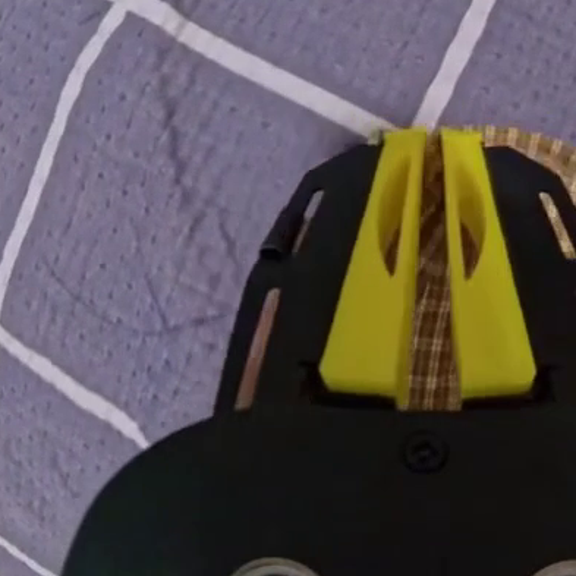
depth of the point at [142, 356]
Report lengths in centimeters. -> 18.3 centimetres
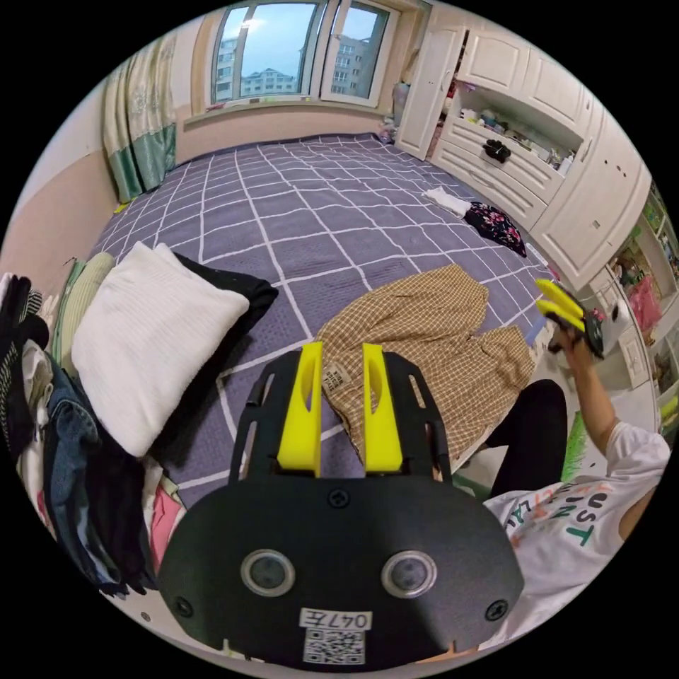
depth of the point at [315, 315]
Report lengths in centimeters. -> 37.4 centimetres
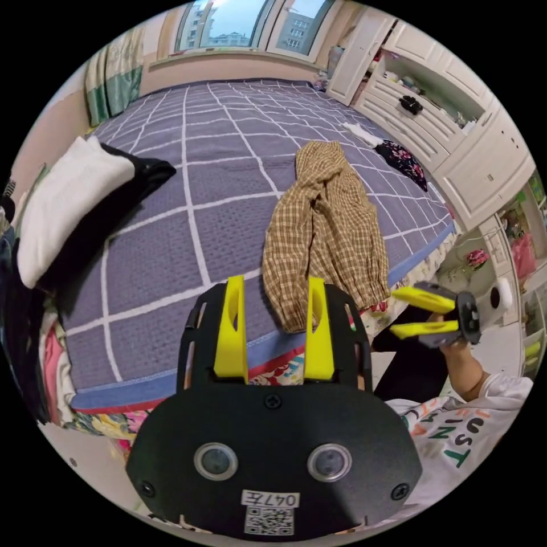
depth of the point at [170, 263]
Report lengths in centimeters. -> 20.4 centimetres
